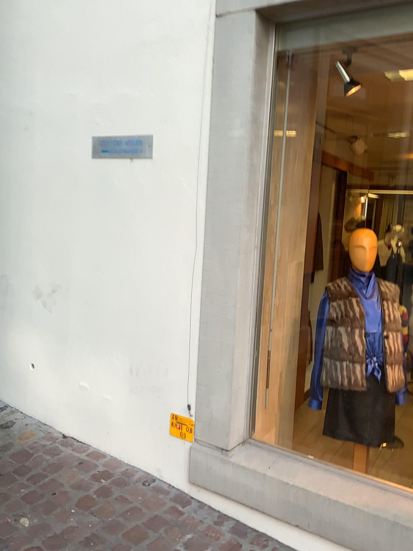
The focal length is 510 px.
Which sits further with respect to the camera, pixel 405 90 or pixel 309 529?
pixel 405 90

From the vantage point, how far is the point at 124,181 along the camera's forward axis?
8.34ft

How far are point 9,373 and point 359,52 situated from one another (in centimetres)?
269

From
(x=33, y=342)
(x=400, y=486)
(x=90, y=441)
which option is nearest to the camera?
(x=400, y=486)

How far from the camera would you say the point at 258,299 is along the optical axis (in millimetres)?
2438

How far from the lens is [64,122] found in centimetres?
273

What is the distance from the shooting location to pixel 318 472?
6.94ft

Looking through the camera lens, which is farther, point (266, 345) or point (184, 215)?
point (266, 345)

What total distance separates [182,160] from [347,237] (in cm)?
95

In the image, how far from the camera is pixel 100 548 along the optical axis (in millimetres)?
2009

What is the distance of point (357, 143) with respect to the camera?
425cm

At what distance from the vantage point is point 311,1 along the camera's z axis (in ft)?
6.39

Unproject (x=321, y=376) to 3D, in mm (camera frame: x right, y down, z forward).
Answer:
(597, 525, 2659)

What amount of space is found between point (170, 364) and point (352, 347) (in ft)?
3.01

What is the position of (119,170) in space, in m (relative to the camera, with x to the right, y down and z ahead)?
(-0.43, -0.53, 2.55)

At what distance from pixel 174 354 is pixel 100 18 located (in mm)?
1703

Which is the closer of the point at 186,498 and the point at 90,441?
the point at 186,498

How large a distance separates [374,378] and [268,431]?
598 millimetres

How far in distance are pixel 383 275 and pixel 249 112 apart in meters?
2.54

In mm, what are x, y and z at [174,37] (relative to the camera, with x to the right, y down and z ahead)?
(-144, -1079, 2310)

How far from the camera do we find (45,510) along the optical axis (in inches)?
87.5

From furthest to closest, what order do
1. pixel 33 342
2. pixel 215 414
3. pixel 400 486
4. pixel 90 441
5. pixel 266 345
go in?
pixel 33 342
pixel 90 441
pixel 266 345
pixel 215 414
pixel 400 486

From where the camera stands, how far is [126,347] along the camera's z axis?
2616 mm
